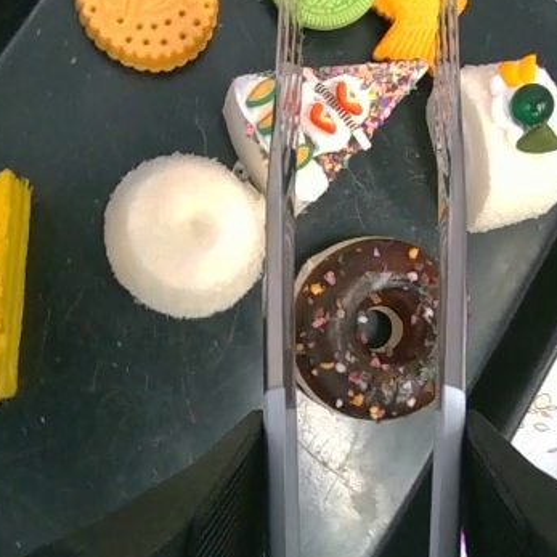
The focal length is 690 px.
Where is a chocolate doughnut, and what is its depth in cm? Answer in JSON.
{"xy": [366, 329], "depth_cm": 26.0}
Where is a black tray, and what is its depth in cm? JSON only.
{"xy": [97, 422], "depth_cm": 24.6}
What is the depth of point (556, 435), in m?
0.301
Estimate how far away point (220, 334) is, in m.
0.257
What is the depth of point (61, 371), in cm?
24.2
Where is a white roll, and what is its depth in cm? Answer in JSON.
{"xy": [511, 138], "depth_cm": 23.6}
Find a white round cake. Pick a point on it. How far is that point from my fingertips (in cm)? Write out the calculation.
Where the fingertips would meet: pixel (368, 418), depth ≈ 14.9 cm
White round cake: pixel (180, 235), depth ≈ 22.5 cm
Forward = object depth − fingertip depth = 22.5 − 14.9 = 7.6 cm
Right of the fingertips ≈ -6.3 cm
Down from the fingertips ≈ -5.0 cm
Distance = √(forward² + right² + down²) = √(7.6² + (-6.3)² + (-5.0)²) = 11.1 cm
